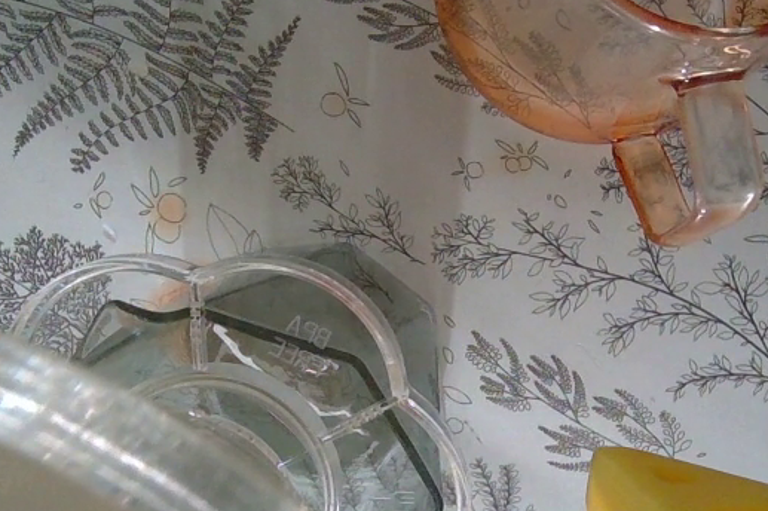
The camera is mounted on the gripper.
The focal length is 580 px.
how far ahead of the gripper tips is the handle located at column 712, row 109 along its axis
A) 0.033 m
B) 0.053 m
B
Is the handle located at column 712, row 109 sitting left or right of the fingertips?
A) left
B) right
B
